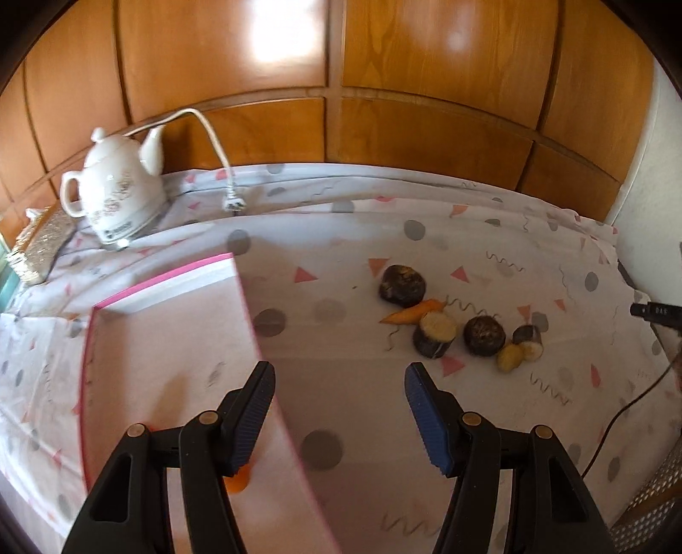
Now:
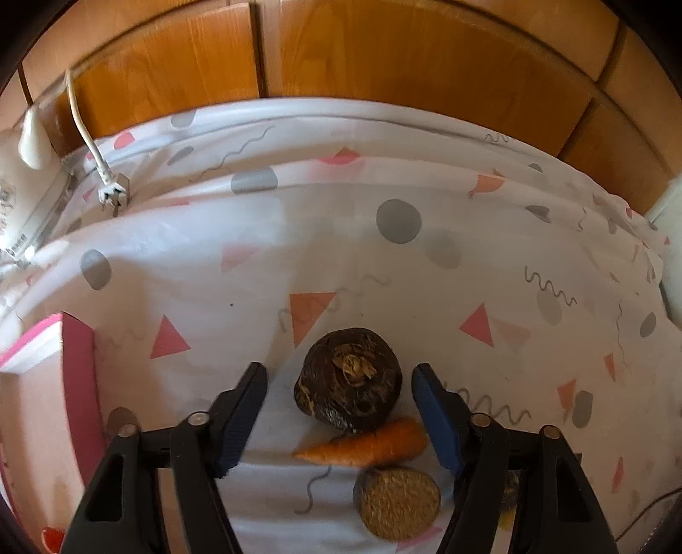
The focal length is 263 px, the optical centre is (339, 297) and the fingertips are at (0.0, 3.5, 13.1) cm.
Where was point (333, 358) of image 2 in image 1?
[397, 270]
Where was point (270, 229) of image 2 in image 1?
[353, 230]
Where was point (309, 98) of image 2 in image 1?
[356, 164]
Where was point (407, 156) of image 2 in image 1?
[415, 199]
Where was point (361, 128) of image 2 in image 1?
[388, 184]
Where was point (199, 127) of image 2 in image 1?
[285, 175]
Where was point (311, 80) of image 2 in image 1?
[357, 151]
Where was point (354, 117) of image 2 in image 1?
[383, 177]
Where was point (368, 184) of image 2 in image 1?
[398, 212]
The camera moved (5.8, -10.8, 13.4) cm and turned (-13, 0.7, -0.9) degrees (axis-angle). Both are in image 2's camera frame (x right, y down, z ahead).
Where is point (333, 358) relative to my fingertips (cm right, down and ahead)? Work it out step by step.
Same point in image 1: (397, 270)
Lens distortion: small
Corrected for the turn = (397, 270) rotated by (13, -0.7, 0.9) degrees = (397, 208)
Disparity in y = 208 - 358 = -150 px
Pixels from centre = 208 - 297 = -89 px
Depth = (focal length * move down - pixels from centre * move ahead) / disparity = (263 * (-10.8) - (-89) * 13.4) / (-150) = (-2840.4 - (-1192.6)) / (-150) = -1647.8 / (-150) = 11.0 cm
Right of the camera = (x - centre x) * depth / focal length = (333 - 339) * 11.0 / 263 = -0.3 cm
Down from the camera = (y - centre y) * depth / focal length = (358 - 297) * 11.0 / 263 = 2.6 cm
From the fingertips = (right, down, depth) - fingertips = (-0.3, 2.6, 11.0) - (0.0, 3.5, 13.1) = (-0.3, -0.9, -2.1) cm
Between the fingers? maybe
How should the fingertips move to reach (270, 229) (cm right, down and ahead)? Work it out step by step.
Same point in image 1: (353, 230)
Lens distortion: small
Corrected for the turn = (353, 230) rotated by (13, -0.7, 0.9) degrees = (353, 162)
Disparity in x = 353 - 270 = 83 px
Pixels from centre = 353 - 339 = 14 px
Depth = (focal length * move right - pixels from centre * move ahead) / disparity = (263 * 5.8 - 14 * 13.4) / 83 = (1525.4 - 187.6) / 83 = 1337.8 / 83 = 16.1 cm
Right of the camera ≈ -4.4 cm
Down from the camera ≈ -4.4 cm
From the fingertips = (right, down, depth) - fingertips = (-4.4, -4.4, 16.1) - (0.0, 3.5, 13.1) = (-4.4, -7.9, 3.0) cm
Between the fingers? no
